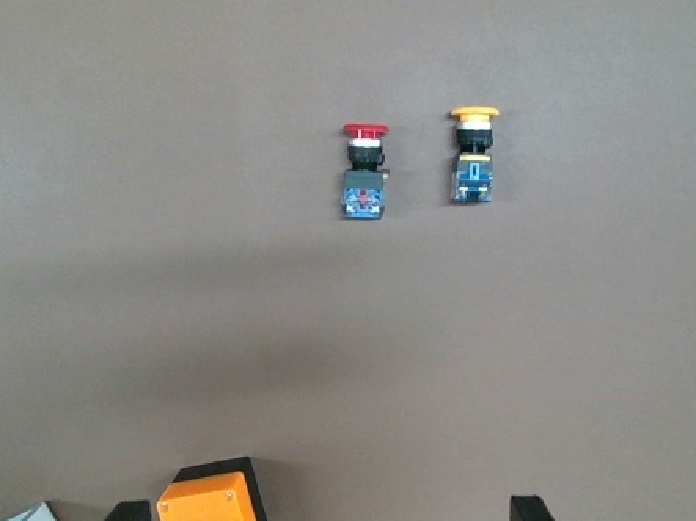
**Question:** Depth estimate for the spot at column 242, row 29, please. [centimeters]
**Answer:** 52.4 cm

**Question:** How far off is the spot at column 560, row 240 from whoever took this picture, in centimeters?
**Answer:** 53.0 cm

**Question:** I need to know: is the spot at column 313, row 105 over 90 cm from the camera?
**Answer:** Nope

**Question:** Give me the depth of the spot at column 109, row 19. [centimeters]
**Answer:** 53.0 cm

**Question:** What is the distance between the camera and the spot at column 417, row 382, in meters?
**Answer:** 0.558 m

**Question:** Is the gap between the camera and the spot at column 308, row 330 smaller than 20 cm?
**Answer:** Nope

